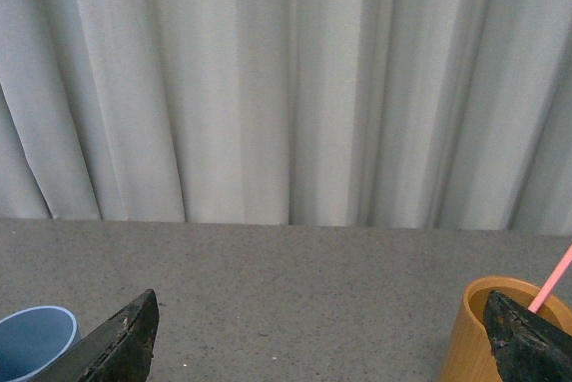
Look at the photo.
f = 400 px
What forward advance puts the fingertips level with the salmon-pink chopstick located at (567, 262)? Approx. 16 cm.
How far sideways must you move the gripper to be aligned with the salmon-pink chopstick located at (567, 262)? Right by 20 cm.
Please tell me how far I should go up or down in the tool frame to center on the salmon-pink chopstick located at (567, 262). Down by 11 cm.
